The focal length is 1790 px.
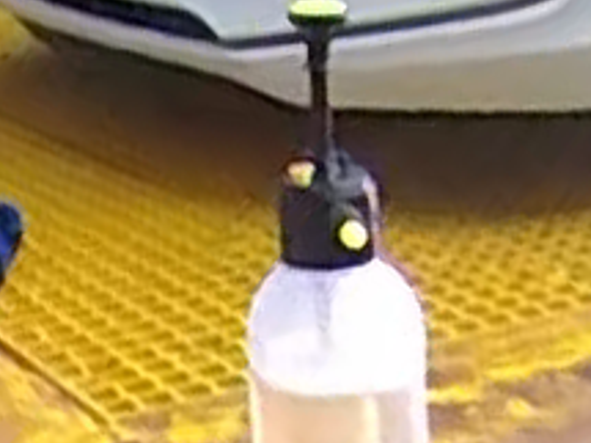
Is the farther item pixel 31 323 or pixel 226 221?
pixel 226 221

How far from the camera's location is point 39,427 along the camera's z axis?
5.207 ft

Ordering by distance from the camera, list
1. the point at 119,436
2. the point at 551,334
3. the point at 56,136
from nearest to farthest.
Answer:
the point at 119,436 → the point at 551,334 → the point at 56,136

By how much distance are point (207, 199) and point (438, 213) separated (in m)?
0.345

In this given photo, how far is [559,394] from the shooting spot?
5.217 feet

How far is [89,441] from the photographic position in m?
1.553

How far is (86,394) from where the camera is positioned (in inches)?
66.18

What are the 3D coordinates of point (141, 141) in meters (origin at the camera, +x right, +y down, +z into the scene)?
(-0.223, -0.116, 2.588)

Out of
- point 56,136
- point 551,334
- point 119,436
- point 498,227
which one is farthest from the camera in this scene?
point 56,136

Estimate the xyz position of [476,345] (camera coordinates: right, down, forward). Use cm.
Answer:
(17.0, 11.6, 168.8)

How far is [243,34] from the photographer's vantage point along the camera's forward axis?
2.063 metres

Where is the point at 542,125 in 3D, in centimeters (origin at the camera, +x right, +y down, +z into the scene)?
(28.3, -11.0, 205.8)

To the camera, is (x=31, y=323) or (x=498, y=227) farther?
(x=498, y=227)

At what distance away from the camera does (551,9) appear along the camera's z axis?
1.980m

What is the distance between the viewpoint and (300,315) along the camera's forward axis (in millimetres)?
1296

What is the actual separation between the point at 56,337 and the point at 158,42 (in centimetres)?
52.9

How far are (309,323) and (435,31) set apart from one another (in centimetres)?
79.4

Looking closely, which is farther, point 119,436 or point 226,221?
point 226,221

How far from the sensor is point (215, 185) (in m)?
2.388

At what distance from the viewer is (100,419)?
5.296 feet

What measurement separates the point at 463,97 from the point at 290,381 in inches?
30.88

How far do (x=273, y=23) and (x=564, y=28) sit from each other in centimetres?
32.5

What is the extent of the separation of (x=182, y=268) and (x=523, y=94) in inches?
17.74
